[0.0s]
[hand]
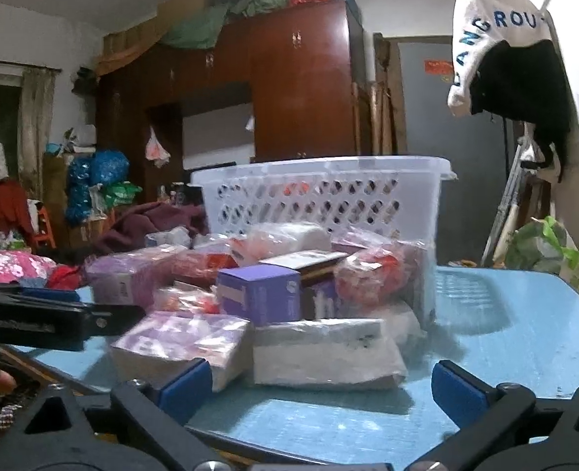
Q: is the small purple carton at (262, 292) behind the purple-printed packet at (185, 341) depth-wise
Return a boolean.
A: true
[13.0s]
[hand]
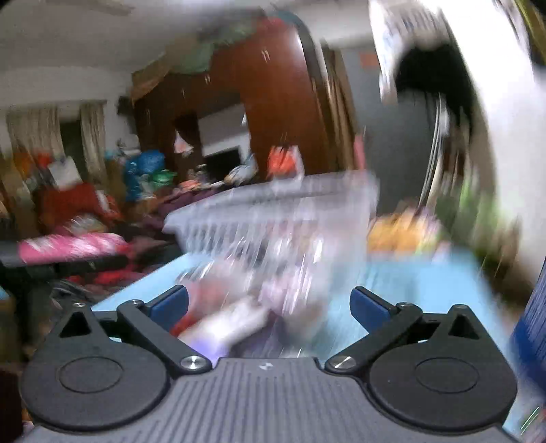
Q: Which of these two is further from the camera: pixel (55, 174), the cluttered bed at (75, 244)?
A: pixel (55, 174)
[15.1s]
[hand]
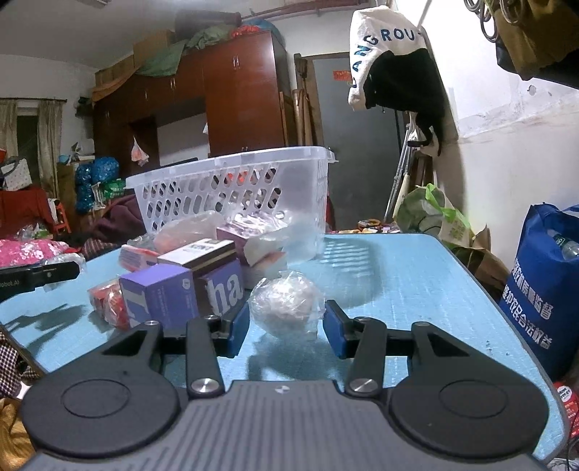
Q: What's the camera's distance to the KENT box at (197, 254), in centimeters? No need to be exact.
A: 19
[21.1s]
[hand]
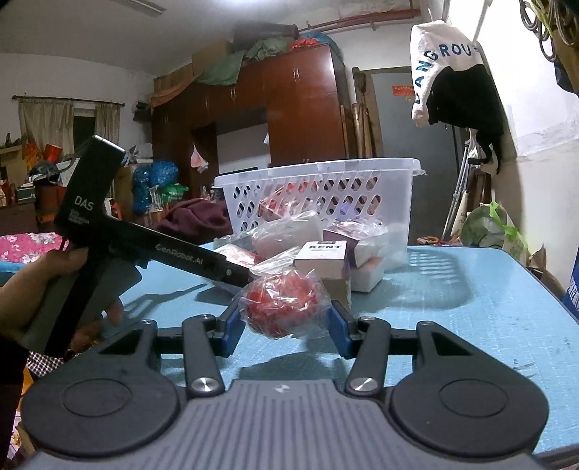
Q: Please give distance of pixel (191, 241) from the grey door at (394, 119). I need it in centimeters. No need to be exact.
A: 232
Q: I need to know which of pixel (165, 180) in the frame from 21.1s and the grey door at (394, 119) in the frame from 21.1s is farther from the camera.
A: pixel (165, 180) in the frame from 21.1s
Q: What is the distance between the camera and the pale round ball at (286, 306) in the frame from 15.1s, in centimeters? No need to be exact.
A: 12
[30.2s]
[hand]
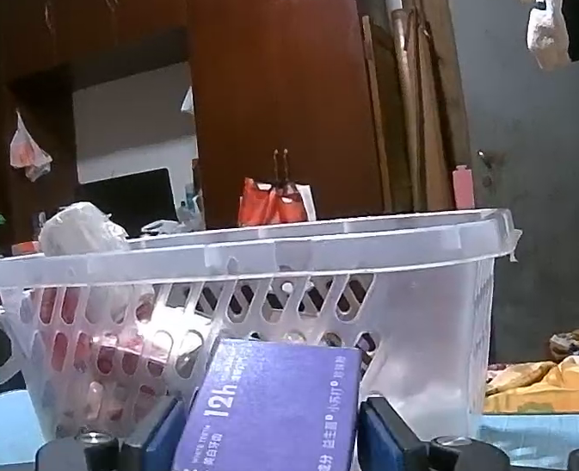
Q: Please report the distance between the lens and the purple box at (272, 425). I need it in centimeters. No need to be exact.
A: 12
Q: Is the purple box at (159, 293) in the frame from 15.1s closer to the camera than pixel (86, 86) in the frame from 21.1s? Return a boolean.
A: true
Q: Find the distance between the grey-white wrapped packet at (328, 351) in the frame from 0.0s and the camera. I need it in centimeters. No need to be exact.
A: 18
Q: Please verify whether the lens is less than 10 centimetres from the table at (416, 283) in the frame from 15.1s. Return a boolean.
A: false
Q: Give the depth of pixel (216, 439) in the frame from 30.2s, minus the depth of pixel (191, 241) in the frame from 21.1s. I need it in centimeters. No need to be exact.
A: -98
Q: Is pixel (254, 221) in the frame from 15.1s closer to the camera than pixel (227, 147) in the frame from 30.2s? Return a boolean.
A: true
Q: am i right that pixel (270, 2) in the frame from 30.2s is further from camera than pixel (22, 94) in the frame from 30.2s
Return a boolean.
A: false
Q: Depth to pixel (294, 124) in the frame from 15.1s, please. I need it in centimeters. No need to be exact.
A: 257
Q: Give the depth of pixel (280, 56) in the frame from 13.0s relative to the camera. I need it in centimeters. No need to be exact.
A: 216
